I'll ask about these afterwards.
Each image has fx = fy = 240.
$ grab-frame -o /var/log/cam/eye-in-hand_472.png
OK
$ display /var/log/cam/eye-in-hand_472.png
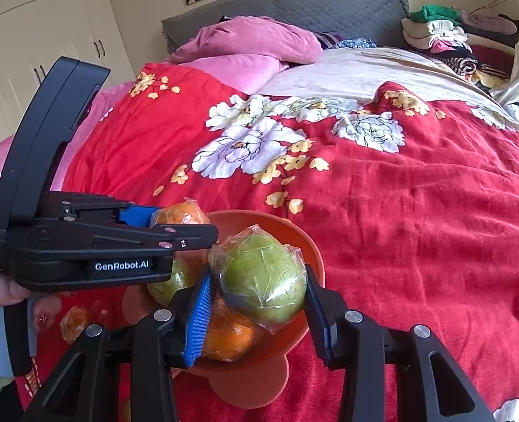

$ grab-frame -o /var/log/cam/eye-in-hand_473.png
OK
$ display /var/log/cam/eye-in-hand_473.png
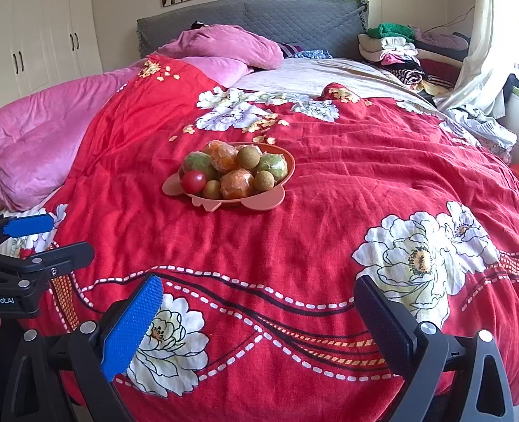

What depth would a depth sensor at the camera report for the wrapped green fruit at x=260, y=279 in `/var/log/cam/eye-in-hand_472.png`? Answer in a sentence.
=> The distance between the lens and the wrapped green fruit at x=260, y=279 in `/var/log/cam/eye-in-hand_472.png` is 90 millimeters.
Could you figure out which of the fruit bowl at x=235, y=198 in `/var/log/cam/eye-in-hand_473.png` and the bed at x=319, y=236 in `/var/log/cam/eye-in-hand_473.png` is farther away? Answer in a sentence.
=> Measured from the camera, the farther of the fruit bowl at x=235, y=198 in `/var/log/cam/eye-in-hand_473.png` and the bed at x=319, y=236 in `/var/log/cam/eye-in-hand_473.png` is the fruit bowl.
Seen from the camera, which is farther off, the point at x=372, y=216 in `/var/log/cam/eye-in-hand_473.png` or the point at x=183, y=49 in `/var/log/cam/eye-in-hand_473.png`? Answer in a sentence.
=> Of the point at x=372, y=216 in `/var/log/cam/eye-in-hand_473.png` and the point at x=183, y=49 in `/var/log/cam/eye-in-hand_473.png`, the one with the larger depth is the point at x=183, y=49 in `/var/log/cam/eye-in-hand_473.png`.
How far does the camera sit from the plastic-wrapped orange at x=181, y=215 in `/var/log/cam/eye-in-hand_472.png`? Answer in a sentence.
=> Relative to the camera, the plastic-wrapped orange at x=181, y=215 in `/var/log/cam/eye-in-hand_472.png` sits at a depth of 174 millimeters.
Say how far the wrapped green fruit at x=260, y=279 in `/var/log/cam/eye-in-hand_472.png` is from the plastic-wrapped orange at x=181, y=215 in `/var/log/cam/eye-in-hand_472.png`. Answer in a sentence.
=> The distance from the wrapped green fruit at x=260, y=279 in `/var/log/cam/eye-in-hand_472.png` to the plastic-wrapped orange at x=181, y=215 in `/var/log/cam/eye-in-hand_472.png` is 105 millimeters.
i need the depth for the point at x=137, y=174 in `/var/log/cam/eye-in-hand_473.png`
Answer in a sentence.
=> Judging by eye, the point at x=137, y=174 in `/var/log/cam/eye-in-hand_473.png` is 329 millimeters from the camera.
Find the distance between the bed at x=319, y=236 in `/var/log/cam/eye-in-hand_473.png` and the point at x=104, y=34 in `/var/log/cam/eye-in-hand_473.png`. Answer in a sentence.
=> A string stretched from the bed at x=319, y=236 in `/var/log/cam/eye-in-hand_473.png` to the point at x=104, y=34 in `/var/log/cam/eye-in-hand_473.png` would measure 3088 millimeters.
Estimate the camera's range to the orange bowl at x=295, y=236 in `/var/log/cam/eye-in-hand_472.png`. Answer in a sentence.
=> The distance between the lens and the orange bowl at x=295, y=236 in `/var/log/cam/eye-in-hand_472.png` is 171 millimeters.
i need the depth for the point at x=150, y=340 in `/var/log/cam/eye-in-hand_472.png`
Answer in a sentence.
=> The picture puts the point at x=150, y=340 in `/var/log/cam/eye-in-hand_472.png` at a depth of 61 millimeters.
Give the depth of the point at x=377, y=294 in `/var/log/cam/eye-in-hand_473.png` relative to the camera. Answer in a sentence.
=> From the lens, the point at x=377, y=294 in `/var/log/cam/eye-in-hand_473.png` is about 87 millimeters away.
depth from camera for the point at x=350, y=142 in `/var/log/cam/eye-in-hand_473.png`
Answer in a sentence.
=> The distance from the camera to the point at x=350, y=142 in `/var/log/cam/eye-in-hand_473.png` is 347 millimeters.
